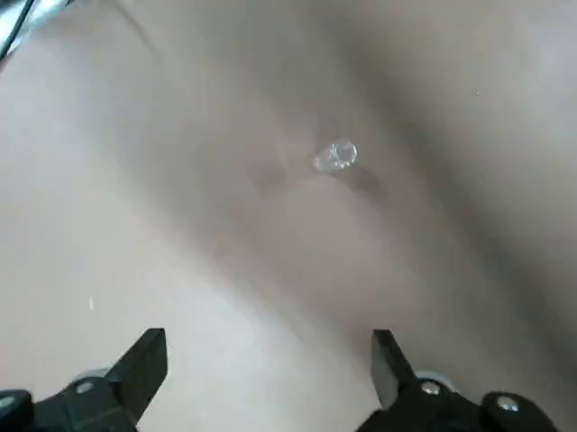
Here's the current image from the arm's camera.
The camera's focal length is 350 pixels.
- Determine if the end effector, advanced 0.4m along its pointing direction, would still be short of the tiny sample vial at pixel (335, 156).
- Nope
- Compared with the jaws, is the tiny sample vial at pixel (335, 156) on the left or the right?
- Right
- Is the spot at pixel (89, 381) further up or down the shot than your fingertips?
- Down
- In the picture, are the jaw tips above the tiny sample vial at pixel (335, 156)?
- Nope
